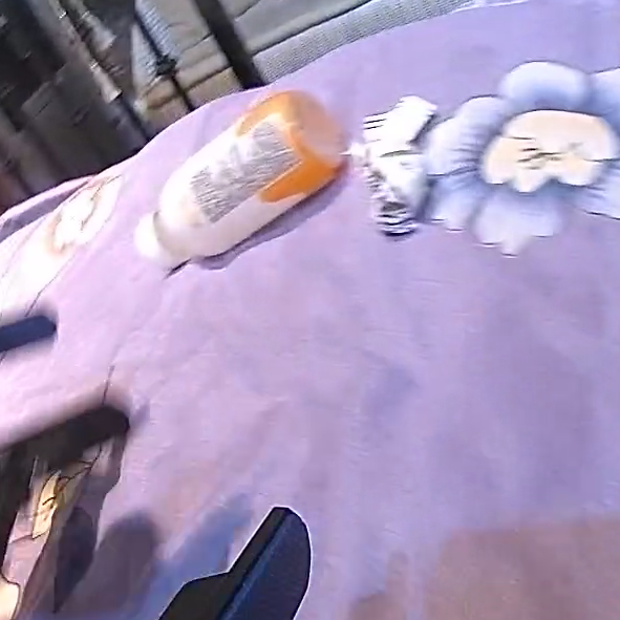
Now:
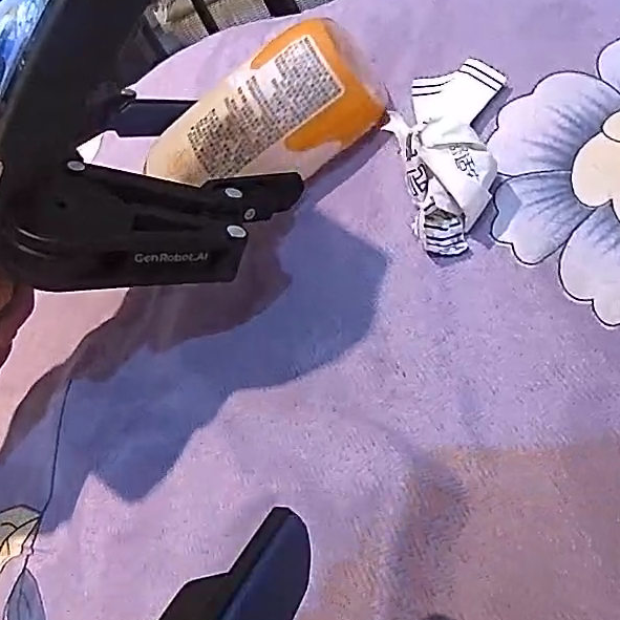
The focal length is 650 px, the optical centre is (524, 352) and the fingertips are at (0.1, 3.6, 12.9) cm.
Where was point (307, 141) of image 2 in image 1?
[280, 193]
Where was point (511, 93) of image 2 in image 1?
[439, 117]
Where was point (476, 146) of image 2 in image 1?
[414, 152]
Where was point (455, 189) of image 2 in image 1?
[401, 184]
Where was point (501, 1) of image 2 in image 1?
[430, 51]
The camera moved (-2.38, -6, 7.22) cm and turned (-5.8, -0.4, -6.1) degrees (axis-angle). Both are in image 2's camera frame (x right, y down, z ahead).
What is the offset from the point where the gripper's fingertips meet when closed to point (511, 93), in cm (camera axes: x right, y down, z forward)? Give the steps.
In image 1: (439, 117)
Lens distortion: significant, but it mostly cancels in the depth
Corrected for the turn = (439, 117) rotated by (5.8, 0.4, 6.1) degrees = (470, 32)
Shift in y = 32 - 93 = -61 px
Pixels from centre = 32 - 352 = -320 px
Depth = (focal length * move down - pixels from centre * move ahead) / shift = (650 * (-6) - (-320) * 7.22) / (-61) = (-3900 - (-2310.4)) / (-61) = -1589.6 / (-61) = 26.1 cm
Right of the camera ~ -0.6 cm
Down from the camera ~ -11.0 cm
From the fingertips = (right, down, depth) - fingertips = (-0.6, -11.0, 26.1) - (0.1, 3.6, 12.9) = (-0.7, -14.6, 13.2) cm
If I closed now, would that point be between the fingertips? no
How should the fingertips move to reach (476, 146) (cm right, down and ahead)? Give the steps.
In image 1: (414, 152)
Lens distortion: small
Corrected for the turn = (414, 152) rotated by (5.8, 0.4, 6.1) degrees = (441, 67)
Shift in y = 67 - 146 = -79 px
Pixels from centre = 67 - 352 = -285 px
Depth = (focal length * move down - pixels from centre * move ahead) / shift = (650 * (-6) - (-285) * 7.22) / (-79) = (-3900 - (-2057.7)) / (-79) = -1842.3 / (-79) = 23.3 cm
Right of the camera ~ -1.8 cm
Down from the camera ~ -7.7 cm
From the fingertips = (right, down, depth) - fingertips = (-1.8, -7.7, 23.3) - (0.1, 3.6, 12.9) = (-1.9, -11.3, 10.4) cm
If I closed now, would that point be between the fingertips? no
